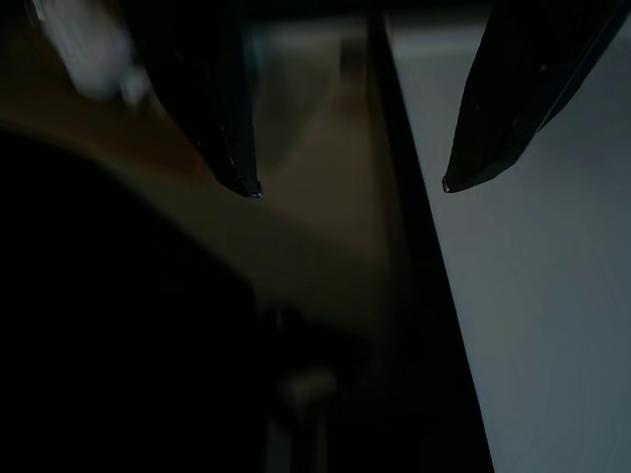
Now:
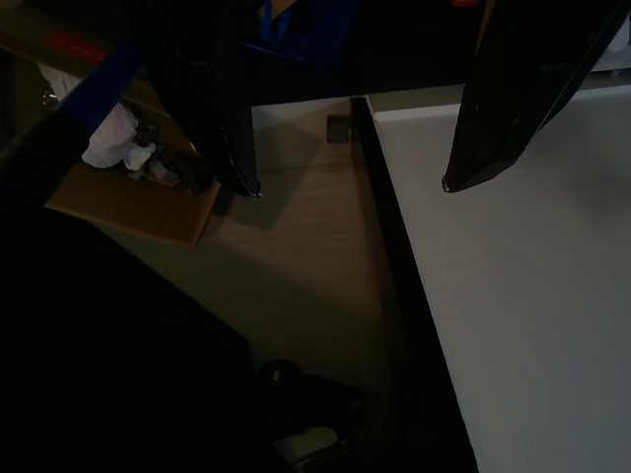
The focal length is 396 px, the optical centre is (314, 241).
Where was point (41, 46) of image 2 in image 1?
out of view
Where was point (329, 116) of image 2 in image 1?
[343, 49]
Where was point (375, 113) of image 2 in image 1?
[394, 47]
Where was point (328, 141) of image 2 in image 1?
[341, 76]
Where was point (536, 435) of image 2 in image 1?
[543, 374]
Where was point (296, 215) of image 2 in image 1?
[303, 159]
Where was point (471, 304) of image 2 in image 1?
[483, 243]
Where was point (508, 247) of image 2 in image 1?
[526, 188]
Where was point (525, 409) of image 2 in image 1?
[533, 349]
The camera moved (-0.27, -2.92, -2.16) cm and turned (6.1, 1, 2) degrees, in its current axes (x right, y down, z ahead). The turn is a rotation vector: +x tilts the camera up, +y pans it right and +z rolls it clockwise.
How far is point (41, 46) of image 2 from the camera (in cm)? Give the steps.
Match in image 1: out of view, so can't triangulate
Depth by eye ≈ 56.9 cm
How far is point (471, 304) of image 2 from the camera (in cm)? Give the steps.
Match in image 1: (483, 243)
Lens distortion: small
Without the rotation = (483, 243) rotated by (-6.1, -1, -2) degrees = (476, 279)
Parallax in y = 279 − 304 = -25 px
Pixels from centre = 279 − 241 = 38 px
Depth = (focal length × move down − pixels from centre × move ahead) / parallax = (396 × (-2.92) − 38 × (-2.16)) / (-25) = (-1156.32 − (-82.08)) / (-25) = -1074.24 / (-25) = 43.0 cm
